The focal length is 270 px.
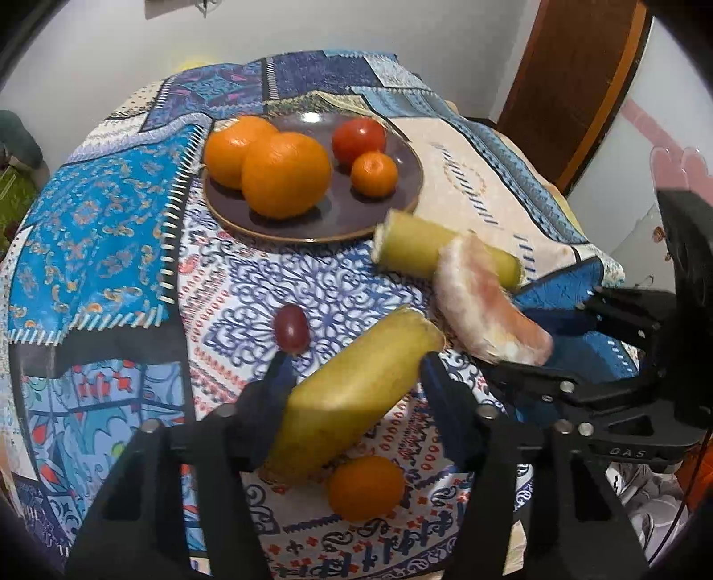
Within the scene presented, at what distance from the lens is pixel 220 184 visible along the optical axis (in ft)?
0.636

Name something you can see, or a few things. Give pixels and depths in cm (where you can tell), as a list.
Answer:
- grape [291, 328]: 13.8 cm
- brown plate [397, 147]: 24.7 cm
- small tangerine [373, 173]: 19.6 cm
- tomato [359, 138]: 20.5 cm
- patterned blue patchwork cloth [112, 232]
- brown door [575, 80]

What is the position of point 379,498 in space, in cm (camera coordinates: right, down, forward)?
(0.9, 8.6, 8.7)

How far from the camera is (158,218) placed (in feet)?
0.560

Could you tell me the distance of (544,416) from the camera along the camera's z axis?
132 millimetres

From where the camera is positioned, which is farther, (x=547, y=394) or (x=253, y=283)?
(x=253, y=283)

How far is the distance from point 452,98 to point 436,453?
2.100 m

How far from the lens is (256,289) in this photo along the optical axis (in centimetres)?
15.9

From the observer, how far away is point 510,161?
1.037ft

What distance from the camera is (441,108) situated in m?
0.413

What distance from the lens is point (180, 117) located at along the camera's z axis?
0.263 meters

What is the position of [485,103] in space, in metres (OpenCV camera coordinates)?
(1.005, -1.449, 1.640)

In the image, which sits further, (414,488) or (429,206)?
(429,206)

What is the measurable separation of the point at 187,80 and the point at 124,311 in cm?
46.7

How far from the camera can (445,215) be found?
22.8cm

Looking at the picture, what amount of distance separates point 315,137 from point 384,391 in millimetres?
257

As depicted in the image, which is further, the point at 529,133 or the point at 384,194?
the point at 529,133

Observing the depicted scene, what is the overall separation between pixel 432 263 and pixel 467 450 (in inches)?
4.53
